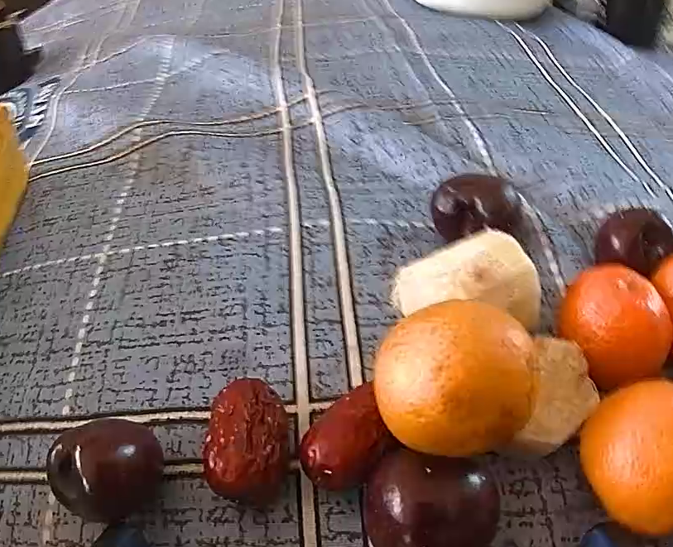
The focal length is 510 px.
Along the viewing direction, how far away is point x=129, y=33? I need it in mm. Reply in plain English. It's roughly 370 millimetres from the lens.
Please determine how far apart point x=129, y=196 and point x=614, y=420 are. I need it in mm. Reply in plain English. Just about 193 millimetres.
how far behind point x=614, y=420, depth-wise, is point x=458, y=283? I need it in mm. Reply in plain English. The gap is 24 millimetres.
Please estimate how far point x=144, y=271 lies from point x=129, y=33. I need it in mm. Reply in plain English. Just about 306 millimetres.
